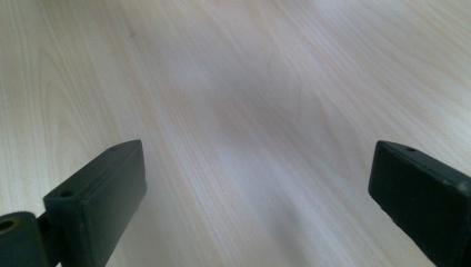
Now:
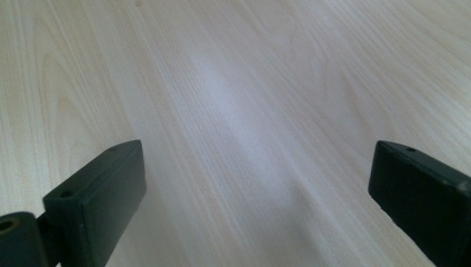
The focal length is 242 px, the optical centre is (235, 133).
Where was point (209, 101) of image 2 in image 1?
[194, 122]
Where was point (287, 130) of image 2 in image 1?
[264, 147]
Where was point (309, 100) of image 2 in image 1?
[284, 119]
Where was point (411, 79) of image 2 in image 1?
[377, 98]
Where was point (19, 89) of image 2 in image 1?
[24, 114]
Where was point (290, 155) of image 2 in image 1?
[266, 169]
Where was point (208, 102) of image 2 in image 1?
[193, 123]
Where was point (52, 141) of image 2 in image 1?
[53, 161]
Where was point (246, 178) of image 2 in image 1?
[226, 191]
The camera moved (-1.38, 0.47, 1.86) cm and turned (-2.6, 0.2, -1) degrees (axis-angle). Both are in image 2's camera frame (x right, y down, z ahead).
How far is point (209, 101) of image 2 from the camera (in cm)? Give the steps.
In image 1: (194, 122)
Lens distortion: small
Without the rotation = (194, 122) rotated by (2.6, -0.2, 1) degrees = (193, 110)
Disparity in x = 193 - 209 = -16 px
Pixels from centre = 193 - 235 = -42 px
Depth = (focal length * move right - pixels from centre * move ahead) / disparity = (242 * (-1.38) - (-42) * 1.86) / (-16) = (-333.96 - (-78.12)) / (-16) = -255.84 / (-16) = 16.0 cm
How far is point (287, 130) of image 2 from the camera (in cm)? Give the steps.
In image 1: (264, 147)
Lens distortion: small
Without the rotation = (264, 147) rotated by (2.6, -0.2, 1) degrees = (263, 136)
Disparity in x = 263 - 287 = -24 px
Pixels from centre = 263 - 235 = 28 px
Depth = (focal length * move right - pixels from centre * move ahead) / disparity = (242 * (-1.38) - 28 * 1.86) / (-24) = (-333.96 - 52.08) / (-24) = -386.04 / (-24) = 16.1 cm
